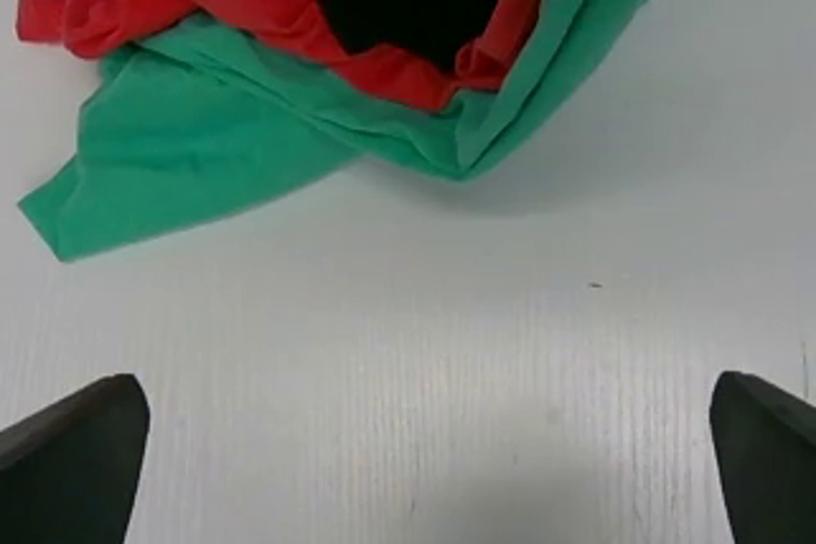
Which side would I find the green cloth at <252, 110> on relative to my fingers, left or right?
left

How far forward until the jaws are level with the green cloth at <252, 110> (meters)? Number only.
0.23

